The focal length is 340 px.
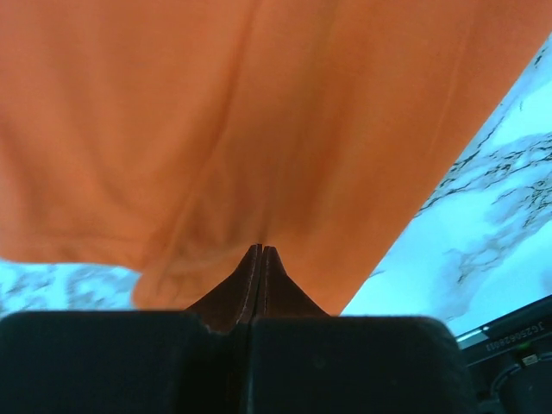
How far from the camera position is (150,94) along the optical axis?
0.444 feet

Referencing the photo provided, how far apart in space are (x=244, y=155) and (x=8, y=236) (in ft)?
0.449

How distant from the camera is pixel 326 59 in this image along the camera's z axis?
4.79 inches

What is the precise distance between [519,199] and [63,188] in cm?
21.1

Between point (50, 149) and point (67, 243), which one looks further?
point (67, 243)

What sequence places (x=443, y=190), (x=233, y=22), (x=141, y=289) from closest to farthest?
(x=233, y=22), (x=443, y=190), (x=141, y=289)

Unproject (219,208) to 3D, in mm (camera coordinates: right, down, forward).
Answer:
(-28, -1, 161)

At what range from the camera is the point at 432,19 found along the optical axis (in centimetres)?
11.1

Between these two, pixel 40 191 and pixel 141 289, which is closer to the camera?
pixel 40 191

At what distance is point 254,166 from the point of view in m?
0.148

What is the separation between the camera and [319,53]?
0.121 metres

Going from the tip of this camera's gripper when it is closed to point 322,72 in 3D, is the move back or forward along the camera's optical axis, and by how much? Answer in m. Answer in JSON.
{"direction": "back", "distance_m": 0.025}

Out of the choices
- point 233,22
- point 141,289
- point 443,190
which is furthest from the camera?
point 141,289

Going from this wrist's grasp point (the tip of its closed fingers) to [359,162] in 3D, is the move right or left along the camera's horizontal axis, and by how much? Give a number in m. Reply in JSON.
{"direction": "right", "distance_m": 0.040}

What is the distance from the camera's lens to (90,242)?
0.593 feet

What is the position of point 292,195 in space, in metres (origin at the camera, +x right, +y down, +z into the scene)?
(0.007, -0.007, 0.154)

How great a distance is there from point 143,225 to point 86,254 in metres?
0.042

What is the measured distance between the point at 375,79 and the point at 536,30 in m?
0.051

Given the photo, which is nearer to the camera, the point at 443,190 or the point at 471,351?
the point at 443,190

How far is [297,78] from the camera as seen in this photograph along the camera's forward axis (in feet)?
0.413

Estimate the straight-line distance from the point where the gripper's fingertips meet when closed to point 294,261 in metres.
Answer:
0.028

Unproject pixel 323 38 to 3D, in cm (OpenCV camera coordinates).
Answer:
(1.6, -6.0, 11.7)

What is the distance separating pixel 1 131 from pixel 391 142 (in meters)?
0.168

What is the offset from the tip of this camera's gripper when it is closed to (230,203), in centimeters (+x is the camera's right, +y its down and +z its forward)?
(-1.6, -2.2, 1.0)

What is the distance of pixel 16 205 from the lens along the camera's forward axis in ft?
0.548

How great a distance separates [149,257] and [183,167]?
2.39 inches

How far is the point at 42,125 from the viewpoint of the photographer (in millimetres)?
147
